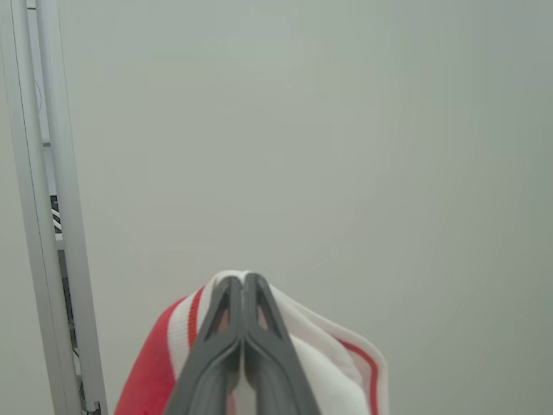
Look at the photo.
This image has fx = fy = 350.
The point at (246, 254) lies at roughly 553mm from the camera.
The camera sees the point at (30, 33) at a depth of 477mm.
The camera is separated from the point at (544, 133) by 699mm.
Relative to the camera, the point at (424, 319) sits at a depth of 618mm.
